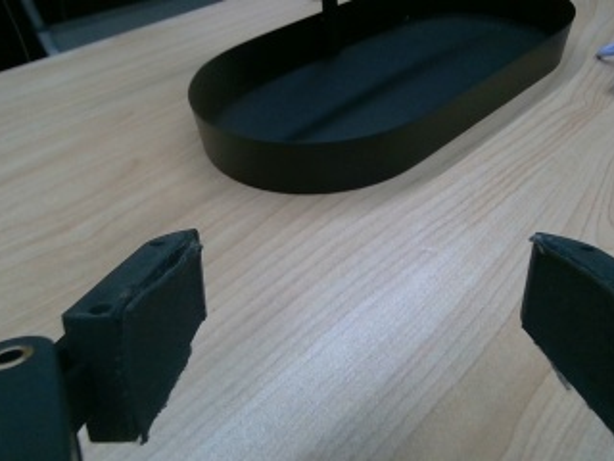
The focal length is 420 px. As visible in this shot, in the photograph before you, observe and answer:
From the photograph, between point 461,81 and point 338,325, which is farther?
point 461,81

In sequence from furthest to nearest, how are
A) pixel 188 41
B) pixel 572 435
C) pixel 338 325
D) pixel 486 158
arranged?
pixel 188 41
pixel 486 158
pixel 338 325
pixel 572 435

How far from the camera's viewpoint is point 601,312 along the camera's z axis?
2.69 inches

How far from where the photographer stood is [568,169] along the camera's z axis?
207mm

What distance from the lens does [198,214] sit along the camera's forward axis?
8.40 inches

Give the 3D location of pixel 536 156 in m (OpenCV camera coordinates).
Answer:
(0.123, -0.040, 0.218)

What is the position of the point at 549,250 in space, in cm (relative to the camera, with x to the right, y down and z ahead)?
(4.8, 0.4, 8.1)

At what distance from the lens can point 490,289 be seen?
0.530 ft

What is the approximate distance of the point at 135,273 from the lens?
0.245ft

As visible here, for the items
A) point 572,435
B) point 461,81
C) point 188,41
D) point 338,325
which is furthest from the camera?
point 188,41

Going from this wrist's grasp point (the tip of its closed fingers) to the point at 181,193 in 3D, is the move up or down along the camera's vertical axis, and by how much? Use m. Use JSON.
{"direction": "up", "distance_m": 0.028}

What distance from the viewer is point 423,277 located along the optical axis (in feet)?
0.556

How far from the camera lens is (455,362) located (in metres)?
0.142

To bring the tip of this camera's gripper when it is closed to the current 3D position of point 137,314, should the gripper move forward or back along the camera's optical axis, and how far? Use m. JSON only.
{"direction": "back", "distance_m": 0.045}

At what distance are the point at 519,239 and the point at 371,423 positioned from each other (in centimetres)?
10.4

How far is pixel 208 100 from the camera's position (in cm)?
26.6

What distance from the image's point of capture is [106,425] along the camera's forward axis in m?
0.069

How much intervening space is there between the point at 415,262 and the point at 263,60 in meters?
0.201

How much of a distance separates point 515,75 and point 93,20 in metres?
1.646

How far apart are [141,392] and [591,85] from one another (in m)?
0.314

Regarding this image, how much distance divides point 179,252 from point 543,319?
76 millimetres

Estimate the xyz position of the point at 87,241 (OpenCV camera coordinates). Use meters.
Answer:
(-0.108, 0.005, 0.208)

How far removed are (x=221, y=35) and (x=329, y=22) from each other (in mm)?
137

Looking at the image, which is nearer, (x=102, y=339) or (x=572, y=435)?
(x=102, y=339)

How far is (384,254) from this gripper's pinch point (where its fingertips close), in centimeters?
7.0

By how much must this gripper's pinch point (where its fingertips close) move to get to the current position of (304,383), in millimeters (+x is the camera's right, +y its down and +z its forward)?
(-15, 45, 30)

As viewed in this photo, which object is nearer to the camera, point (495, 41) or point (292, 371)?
point (292, 371)
